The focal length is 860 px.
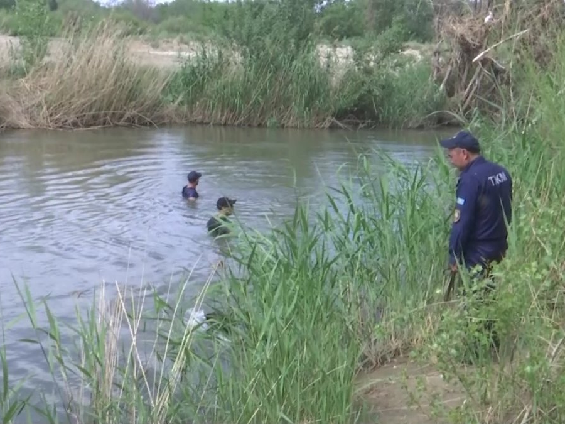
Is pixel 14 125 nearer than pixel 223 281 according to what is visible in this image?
No

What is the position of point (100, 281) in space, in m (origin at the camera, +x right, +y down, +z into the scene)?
(-1.76, 0.67, 8.30)

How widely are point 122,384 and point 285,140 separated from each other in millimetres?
15646

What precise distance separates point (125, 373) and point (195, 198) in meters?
7.53

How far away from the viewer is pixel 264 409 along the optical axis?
453 cm

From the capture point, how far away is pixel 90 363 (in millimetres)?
4715

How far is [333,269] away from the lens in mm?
6379

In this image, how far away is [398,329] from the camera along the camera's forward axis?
236 inches

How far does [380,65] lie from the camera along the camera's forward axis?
2439 cm

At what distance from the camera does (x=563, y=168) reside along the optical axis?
265 inches

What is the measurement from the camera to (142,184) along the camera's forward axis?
549 inches

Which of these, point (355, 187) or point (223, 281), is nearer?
point (223, 281)

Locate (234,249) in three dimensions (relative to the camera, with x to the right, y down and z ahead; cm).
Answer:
(-47, 36, 845)

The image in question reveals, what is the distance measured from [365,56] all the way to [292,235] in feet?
62.7

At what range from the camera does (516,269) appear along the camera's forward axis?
14.8ft

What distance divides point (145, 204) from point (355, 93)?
12.4 meters

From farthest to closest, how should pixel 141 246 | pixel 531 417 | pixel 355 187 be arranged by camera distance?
pixel 355 187 → pixel 141 246 → pixel 531 417

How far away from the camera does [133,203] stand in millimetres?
12336

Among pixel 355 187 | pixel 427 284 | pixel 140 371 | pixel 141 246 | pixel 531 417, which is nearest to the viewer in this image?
pixel 531 417

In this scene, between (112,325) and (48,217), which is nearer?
(112,325)

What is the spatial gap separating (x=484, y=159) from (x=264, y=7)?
62.9ft

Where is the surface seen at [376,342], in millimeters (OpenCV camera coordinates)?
(648, 902, 5926)

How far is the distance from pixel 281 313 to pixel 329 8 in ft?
75.5
